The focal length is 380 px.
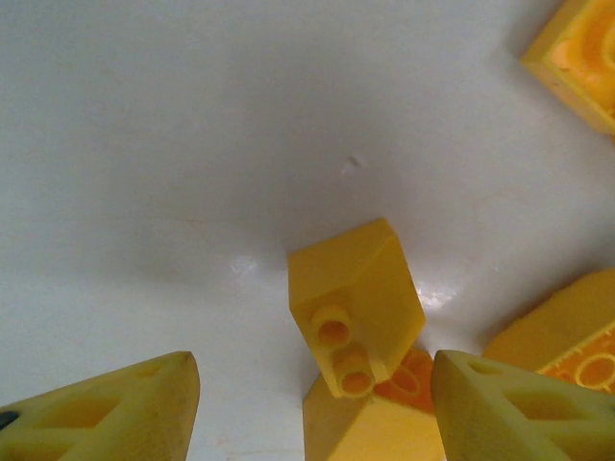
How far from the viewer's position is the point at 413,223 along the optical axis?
11.3 centimetres

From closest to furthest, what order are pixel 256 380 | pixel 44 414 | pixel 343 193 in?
pixel 44 414, pixel 343 193, pixel 256 380

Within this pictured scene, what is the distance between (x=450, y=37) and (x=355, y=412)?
10.0 cm

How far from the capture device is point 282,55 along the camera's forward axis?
94 mm

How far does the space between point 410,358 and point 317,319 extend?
5.3cm

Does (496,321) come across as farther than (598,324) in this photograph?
Yes

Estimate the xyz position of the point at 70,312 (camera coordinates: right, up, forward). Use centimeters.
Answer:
(-7.4, -2.6, 11.7)

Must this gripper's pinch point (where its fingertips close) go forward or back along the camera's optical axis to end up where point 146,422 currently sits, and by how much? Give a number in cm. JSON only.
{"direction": "back", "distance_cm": 2.6}

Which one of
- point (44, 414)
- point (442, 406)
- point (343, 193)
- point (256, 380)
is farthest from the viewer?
point (256, 380)

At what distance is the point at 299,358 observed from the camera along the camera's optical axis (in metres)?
0.13

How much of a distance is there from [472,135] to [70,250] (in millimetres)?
120

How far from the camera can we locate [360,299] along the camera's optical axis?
0.297 feet

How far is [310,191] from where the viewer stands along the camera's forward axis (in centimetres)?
10.7

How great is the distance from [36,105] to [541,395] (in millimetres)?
131

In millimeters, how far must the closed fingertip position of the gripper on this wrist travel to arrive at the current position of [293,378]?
42

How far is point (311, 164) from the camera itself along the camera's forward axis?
0.344ft

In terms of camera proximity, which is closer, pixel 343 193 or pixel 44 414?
pixel 44 414

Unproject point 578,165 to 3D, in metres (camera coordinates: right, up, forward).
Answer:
(0.079, 0.019, 0.110)

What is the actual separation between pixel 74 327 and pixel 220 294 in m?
0.05

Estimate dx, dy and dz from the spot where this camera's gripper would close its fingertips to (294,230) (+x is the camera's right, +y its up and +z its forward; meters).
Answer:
(-0.006, 0.035, 0.018)

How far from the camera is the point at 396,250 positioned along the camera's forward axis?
100 millimetres

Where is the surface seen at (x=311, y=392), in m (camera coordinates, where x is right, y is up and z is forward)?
(0.001, -0.057, 0.131)

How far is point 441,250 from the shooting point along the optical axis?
11.7 centimetres

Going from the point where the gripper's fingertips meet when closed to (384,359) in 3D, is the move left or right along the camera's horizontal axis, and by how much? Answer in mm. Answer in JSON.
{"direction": "right", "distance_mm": 18}

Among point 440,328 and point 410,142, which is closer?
point 410,142

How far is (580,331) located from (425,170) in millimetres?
64

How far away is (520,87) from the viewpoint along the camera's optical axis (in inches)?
3.96
